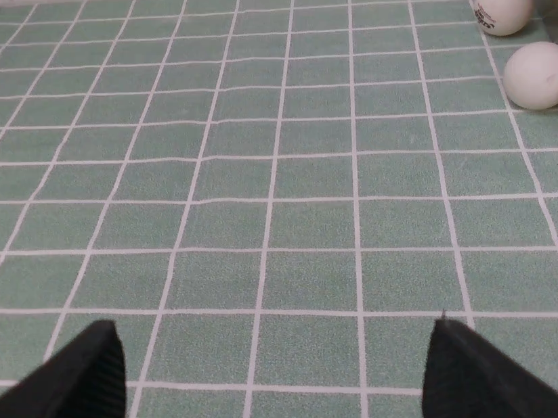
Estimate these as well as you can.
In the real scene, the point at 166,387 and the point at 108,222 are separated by 12.1cm, point to point.
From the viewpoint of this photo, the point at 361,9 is 51.6cm away.
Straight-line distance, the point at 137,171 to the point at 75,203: 4.3cm.
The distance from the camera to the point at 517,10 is 43.9cm.
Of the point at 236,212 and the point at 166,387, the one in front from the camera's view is the point at 166,387.
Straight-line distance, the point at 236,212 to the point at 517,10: 25.5cm.
